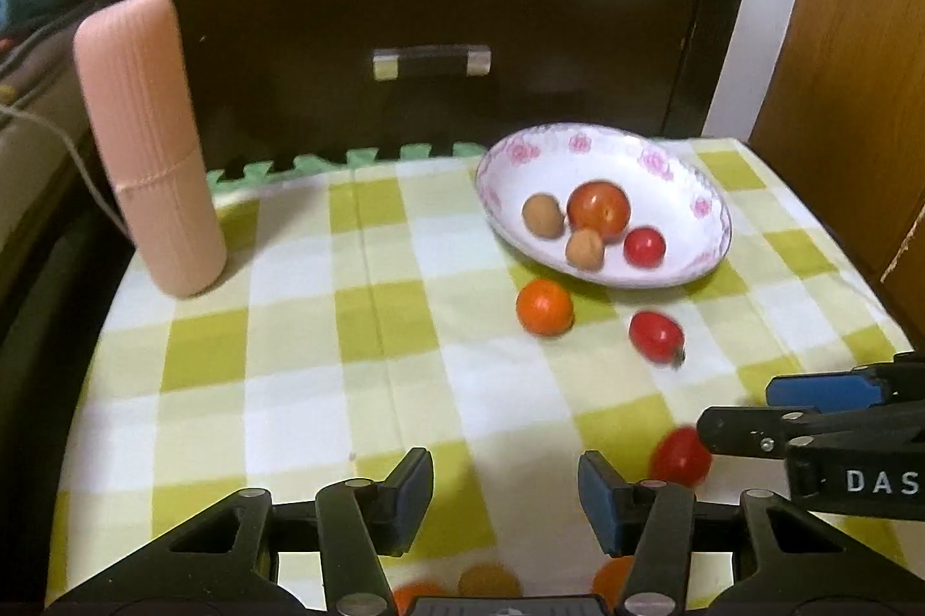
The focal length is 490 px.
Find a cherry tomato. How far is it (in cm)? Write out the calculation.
Pixel: (655, 334)
Edge pixels: (629, 338), (684, 338)
Size in the image = 684 - 629 = 55 px
Real size ~ 3.2 cm
Depth = focal length * real size / size in the image = 490 * 3.2 / 55 = 28.5 cm
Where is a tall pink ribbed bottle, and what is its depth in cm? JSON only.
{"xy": [151, 149], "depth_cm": 18.7}
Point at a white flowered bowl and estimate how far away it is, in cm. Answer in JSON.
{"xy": [688, 174], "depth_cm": 35.3}
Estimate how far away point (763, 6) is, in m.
0.677
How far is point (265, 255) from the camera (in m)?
0.300
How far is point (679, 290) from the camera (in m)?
0.318
